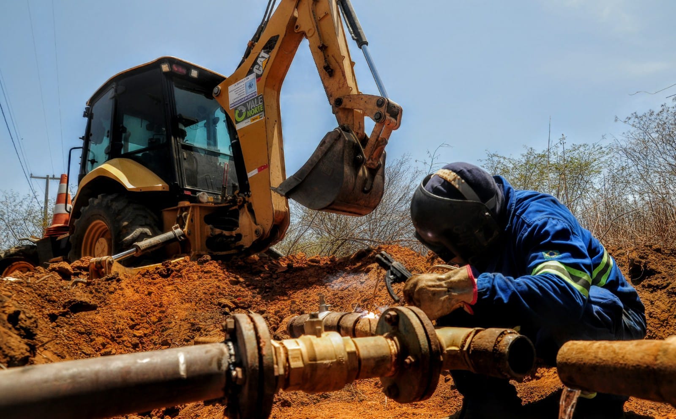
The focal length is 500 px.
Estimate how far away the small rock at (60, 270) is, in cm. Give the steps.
Edge pixels: (50, 263), (72, 275)
Actual size ≈ 28.0 cm
Size in pixels = √((72 - 50)² + (275 - 263)²) = 25 px
Depth = focal length × actual size / size in pixels = 500 × 28.0 / 25 = 560.0 cm
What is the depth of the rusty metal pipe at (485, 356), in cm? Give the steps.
Edge pixels: (442, 350), (535, 355)
Actual size ≈ 33.0 cm
Size in pixels = √((535 - 442)² + (355 - 350)²) = 93 px
Depth = focal length × actual size / size in pixels = 500 × 33.0 / 93 = 177.4 cm
